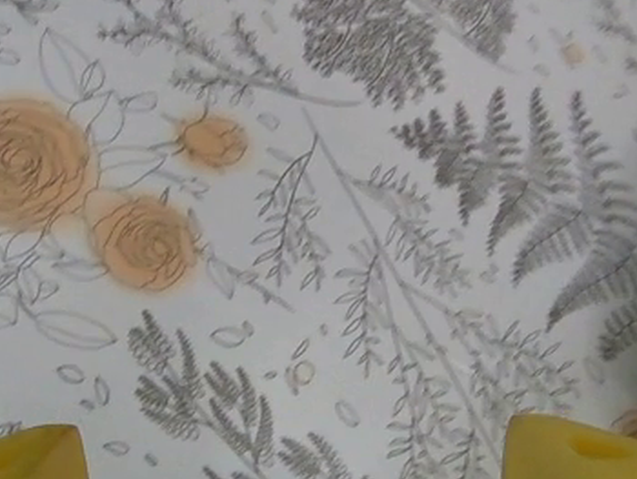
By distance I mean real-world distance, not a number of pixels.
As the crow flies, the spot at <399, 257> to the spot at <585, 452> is 14.4 centimetres.
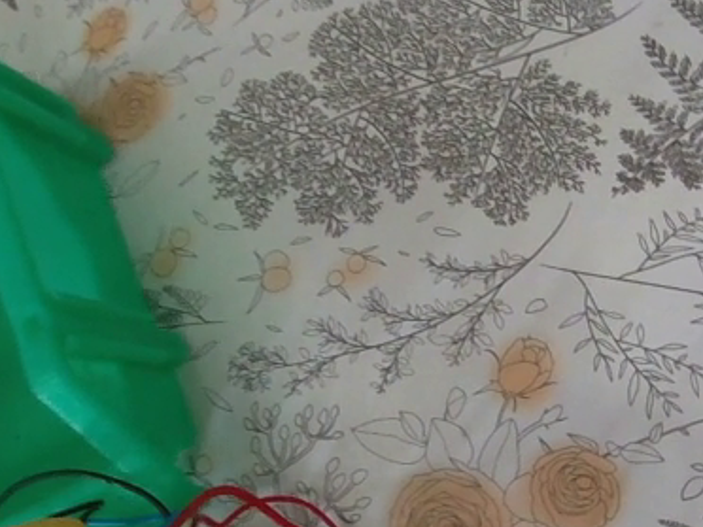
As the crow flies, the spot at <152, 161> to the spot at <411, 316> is 12.3 centimetres.
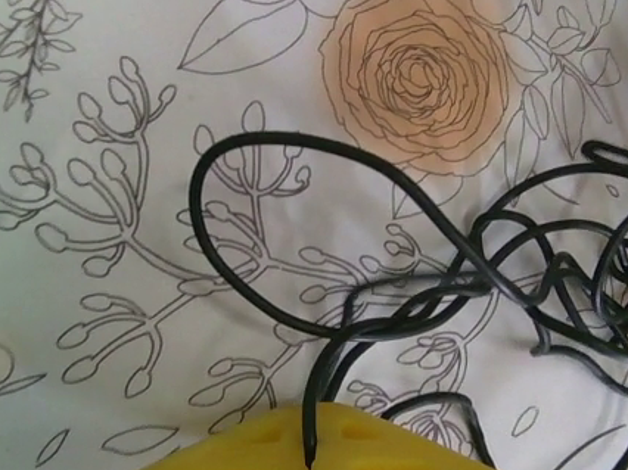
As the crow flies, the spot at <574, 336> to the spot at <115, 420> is 8.2 centimetres.
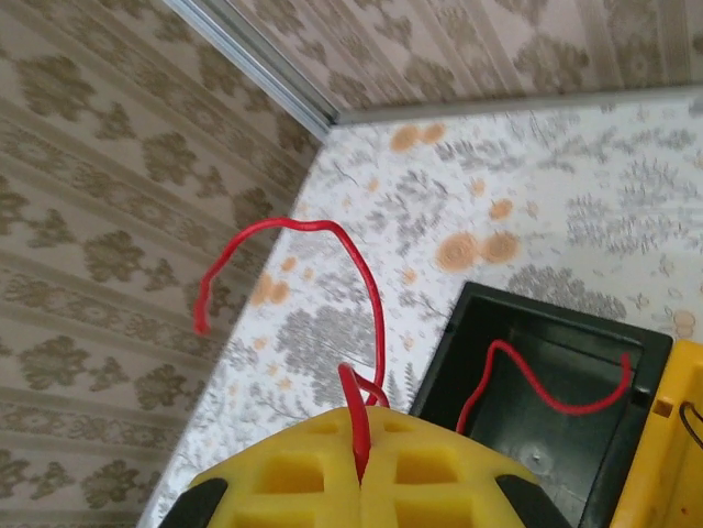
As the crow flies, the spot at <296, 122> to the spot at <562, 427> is 54.5 centimetres.
